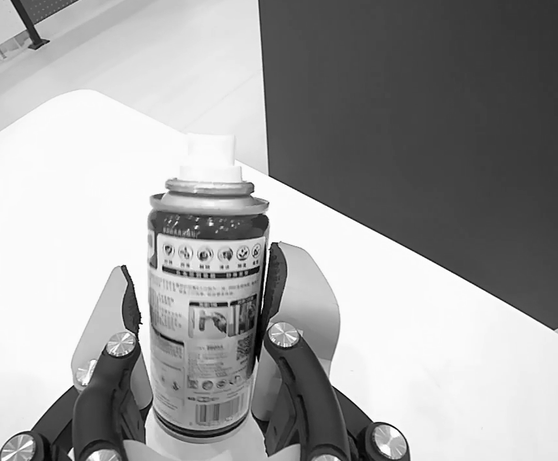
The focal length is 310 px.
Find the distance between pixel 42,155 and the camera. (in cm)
~28.2 cm.
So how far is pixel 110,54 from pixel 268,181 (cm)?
~219.7 cm.
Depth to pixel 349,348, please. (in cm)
~16.7 cm.
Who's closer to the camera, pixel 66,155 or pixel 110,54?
Pixel 66,155.
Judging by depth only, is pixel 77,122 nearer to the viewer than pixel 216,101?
Yep.
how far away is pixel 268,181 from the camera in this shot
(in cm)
~24.1 cm.
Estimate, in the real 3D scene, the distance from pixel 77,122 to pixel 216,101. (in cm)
~127.3 cm.
